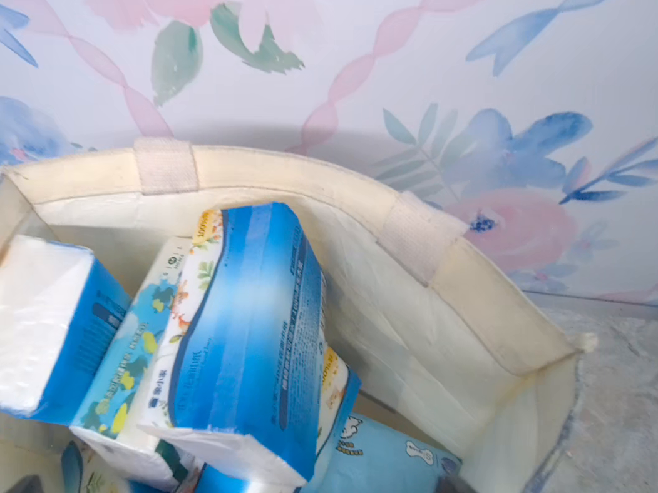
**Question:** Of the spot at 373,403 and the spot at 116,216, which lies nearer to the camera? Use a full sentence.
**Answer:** Measured from the camera, the closer of the spot at 373,403 and the spot at 116,216 is the spot at 116,216.

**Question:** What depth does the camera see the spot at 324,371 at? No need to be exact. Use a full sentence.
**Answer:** The spot at 324,371 lies at roughly 11 in from the camera.

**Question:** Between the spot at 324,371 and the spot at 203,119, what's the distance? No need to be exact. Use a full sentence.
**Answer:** The real-world distance between the spot at 324,371 and the spot at 203,119 is approximately 11 in.

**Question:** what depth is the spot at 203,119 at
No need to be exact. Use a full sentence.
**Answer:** The range from the camera to the spot at 203,119 is 17 in.

